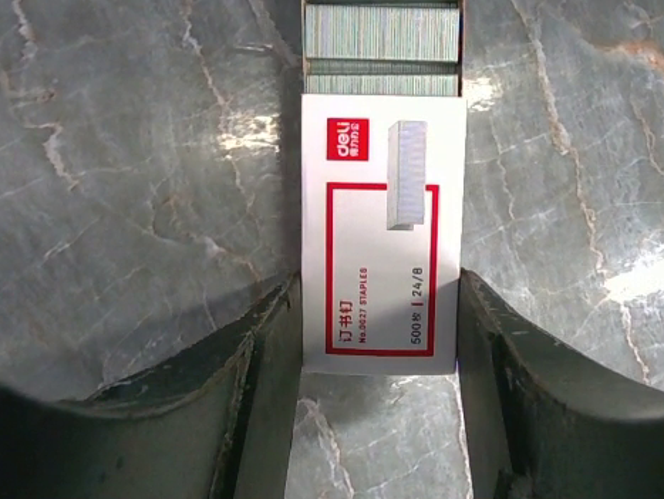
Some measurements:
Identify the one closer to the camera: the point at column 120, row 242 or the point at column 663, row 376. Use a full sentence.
Of the point at column 120, row 242 and the point at column 663, row 376, nearest the camera position is the point at column 120, row 242.

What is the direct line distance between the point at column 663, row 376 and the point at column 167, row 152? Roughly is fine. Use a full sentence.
The direct distance between the point at column 663, row 376 and the point at column 167, row 152 works out to 7 in.

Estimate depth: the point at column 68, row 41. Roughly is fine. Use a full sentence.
The point at column 68, row 41 appears at a camera distance of 5 in.

